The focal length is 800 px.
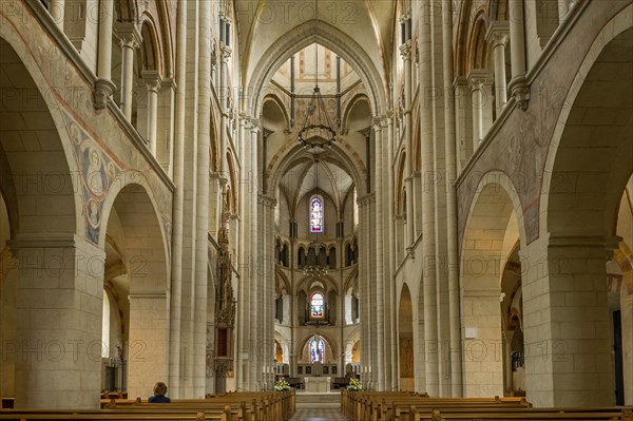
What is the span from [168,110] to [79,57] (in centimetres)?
732

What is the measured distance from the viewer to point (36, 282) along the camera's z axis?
10906 mm

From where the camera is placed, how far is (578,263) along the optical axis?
11.2 meters

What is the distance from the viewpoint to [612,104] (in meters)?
10.1

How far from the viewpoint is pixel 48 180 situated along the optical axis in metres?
10.8

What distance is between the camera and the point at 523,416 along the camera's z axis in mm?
8203

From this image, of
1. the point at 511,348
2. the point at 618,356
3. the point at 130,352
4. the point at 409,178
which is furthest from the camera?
the point at 511,348

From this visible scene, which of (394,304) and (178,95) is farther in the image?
(394,304)

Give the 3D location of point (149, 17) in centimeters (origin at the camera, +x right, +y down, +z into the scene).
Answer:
(-349, -403, 1667)

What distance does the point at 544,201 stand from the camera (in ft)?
37.1

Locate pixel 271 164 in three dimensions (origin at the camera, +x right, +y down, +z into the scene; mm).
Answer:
(-2543, -2632, 45281)

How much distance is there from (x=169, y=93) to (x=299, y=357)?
40337 mm

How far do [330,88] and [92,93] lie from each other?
34254mm

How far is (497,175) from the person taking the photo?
47.4 ft

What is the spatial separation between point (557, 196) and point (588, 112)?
4.66 feet

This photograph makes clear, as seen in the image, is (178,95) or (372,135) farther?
(372,135)

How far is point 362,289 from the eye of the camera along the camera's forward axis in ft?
151

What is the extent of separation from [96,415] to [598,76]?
7.09 m

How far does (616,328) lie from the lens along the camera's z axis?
72.6 feet

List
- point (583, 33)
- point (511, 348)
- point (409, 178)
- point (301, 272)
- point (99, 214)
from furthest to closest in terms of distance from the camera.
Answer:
point (301, 272) → point (511, 348) → point (409, 178) → point (99, 214) → point (583, 33)

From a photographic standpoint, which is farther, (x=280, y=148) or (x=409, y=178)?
(x=280, y=148)

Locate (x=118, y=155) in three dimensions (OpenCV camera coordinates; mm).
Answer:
(-3338, -926, 13477)

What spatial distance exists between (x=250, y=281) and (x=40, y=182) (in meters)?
24.6
